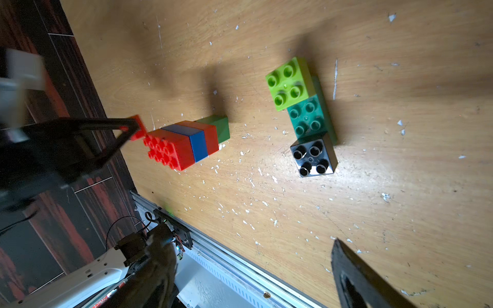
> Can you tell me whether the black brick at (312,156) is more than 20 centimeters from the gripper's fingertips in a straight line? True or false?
false
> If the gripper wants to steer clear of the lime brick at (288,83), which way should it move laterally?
left
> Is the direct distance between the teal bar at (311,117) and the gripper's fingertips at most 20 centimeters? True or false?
true
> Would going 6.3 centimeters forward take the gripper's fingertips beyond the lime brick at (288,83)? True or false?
false
